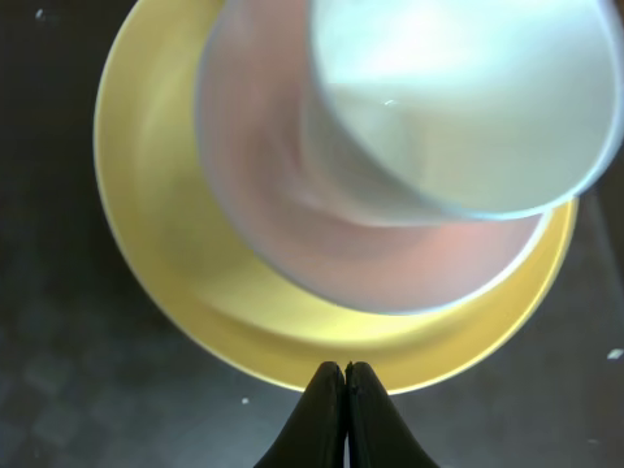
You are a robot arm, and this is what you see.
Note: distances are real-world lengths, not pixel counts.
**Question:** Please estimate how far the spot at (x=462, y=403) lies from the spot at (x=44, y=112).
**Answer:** about 197mm

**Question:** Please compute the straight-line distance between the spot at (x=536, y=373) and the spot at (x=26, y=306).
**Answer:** about 202mm

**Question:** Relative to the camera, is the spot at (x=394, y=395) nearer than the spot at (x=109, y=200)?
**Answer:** no

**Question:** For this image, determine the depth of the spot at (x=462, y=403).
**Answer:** about 171mm

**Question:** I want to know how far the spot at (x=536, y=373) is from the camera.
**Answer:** about 179mm

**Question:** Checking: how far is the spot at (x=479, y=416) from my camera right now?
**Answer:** about 172mm

